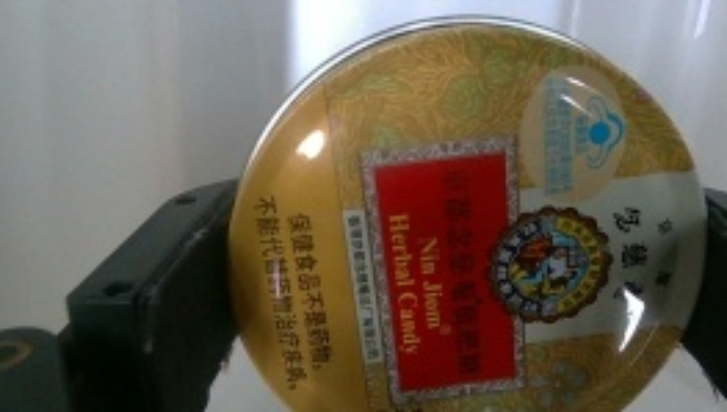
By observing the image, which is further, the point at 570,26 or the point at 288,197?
the point at 570,26

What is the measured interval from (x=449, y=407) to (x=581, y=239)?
3.1cm

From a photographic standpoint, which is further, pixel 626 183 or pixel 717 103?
pixel 717 103

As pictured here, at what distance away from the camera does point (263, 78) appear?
17.5cm

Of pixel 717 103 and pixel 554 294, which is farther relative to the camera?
pixel 717 103

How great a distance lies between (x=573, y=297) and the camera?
0.273ft

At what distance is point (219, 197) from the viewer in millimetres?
93

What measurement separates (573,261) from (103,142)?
0.146 m

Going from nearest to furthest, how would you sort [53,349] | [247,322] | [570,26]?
[53,349] → [247,322] → [570,26]

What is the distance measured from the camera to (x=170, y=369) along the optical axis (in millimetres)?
72

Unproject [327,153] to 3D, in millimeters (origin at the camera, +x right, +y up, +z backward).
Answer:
(-5, 7, -78)

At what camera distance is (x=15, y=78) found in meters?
0.172

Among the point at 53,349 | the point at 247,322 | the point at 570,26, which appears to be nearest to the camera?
the point at 53,349

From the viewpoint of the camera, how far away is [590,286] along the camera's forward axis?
0.083m

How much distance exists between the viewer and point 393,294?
0.272 ft

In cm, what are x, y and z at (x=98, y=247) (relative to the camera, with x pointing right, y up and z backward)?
(-8.2, -1.3, -19.2)

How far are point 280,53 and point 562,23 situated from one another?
8.2 centimetres

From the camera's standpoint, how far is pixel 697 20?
0.563 feet

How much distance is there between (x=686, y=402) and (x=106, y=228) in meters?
0.217

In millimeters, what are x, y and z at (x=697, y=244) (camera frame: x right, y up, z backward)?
(48, -5, -83)

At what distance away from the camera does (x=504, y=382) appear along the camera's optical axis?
8.7 centimetres

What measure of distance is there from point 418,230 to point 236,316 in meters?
0.030
